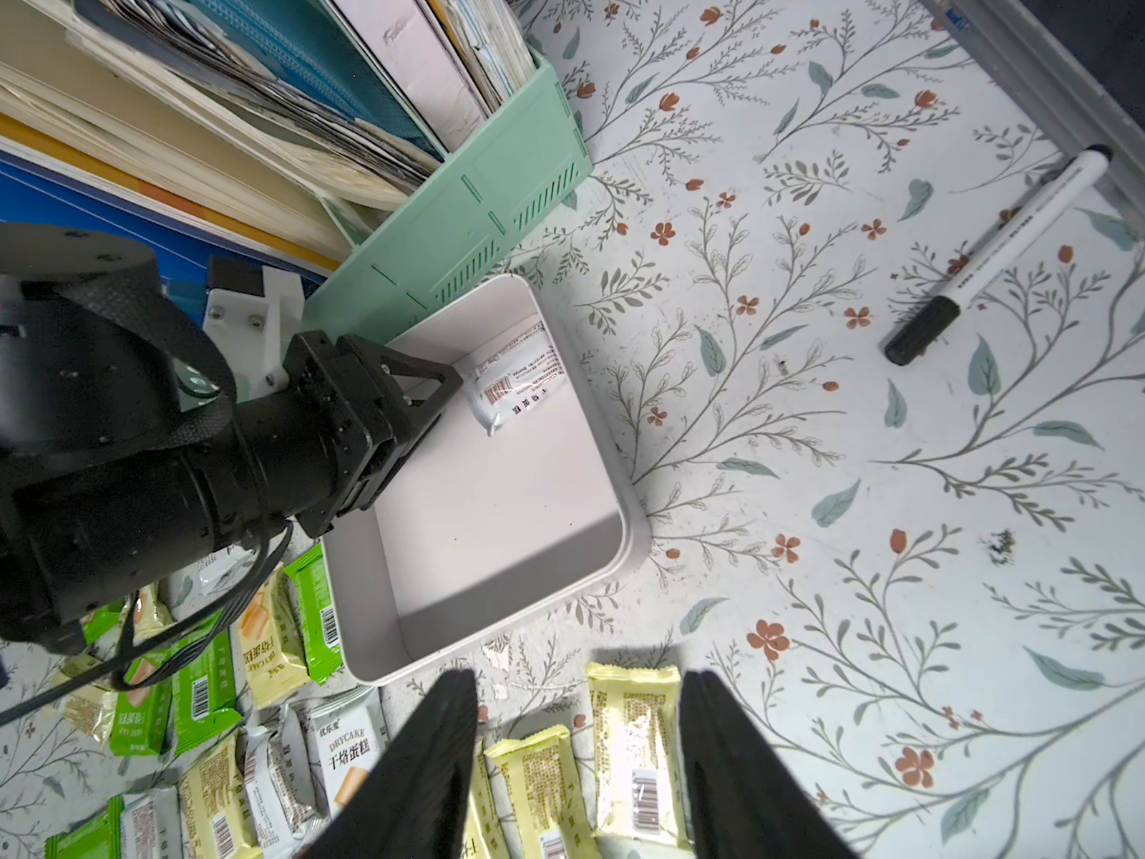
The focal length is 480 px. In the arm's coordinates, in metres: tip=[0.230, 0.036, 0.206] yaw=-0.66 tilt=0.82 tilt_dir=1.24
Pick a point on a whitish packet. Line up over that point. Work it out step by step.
Whitish packet: pixel (519, 377)
Spot straight below the gripper: (700, 621)
Error right in the picture ≈ -0.111 m
Error up in the picture ≈ 0.146 m
Picture right, in the arm's axes = (cos(yaw), sin(yaw)) = (cos(-0.66), sin(-0.66)) = (0.790, -0.613)
Picture up, in the arm's axes = (-sin(yaw), cos(yaw)) = (0.613, 0.790)
Move = error right · picture right + error up · picture up = -0.111 · (0.790, -0.613) + 0.146 · (0.613, 0.790) = (0.002, 0.183) m
Goal = tip + move = (0.230, 0.036) + (0.002, 0.183) = (0.232, 0.219) m
Distance to move = √(0.002² + 0.183²) = 0.183 m
Lined up already (within 0.02 m)? 0.183 ≥ 0.02, so no
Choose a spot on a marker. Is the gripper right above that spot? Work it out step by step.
Marker: pixel (1002, 252)
Spot straight below the gripper: (700, 621)
Error right in the picture ≈ 0.173 m
Error up in the picture ≈ 0.178 m
Picture right, in the arm's axes = (cos(yaw), sin(yaw)) = (cos(-0.66), sin(-0.66)) = (0.790, -0.613)
Picture up, in the arm's axes = (-sin(yaw), cos(yaw)) = (0.613, 0.790)
Move = error right · picture right + error up · picture up = 0.173 · (0.790, -0.613) + 0.178 · (0.613, 0.790) = (0.246, 0.035) m
Goal = tip + move = (0.230, 0.036) + (0.246, 0.035) = (0.476, 0.071) m
Distance to move = √(0.246² + 0.035²) = 0.248 m
Lined up (within 0.02 m)? 0.248 ≥ 0.02, so no
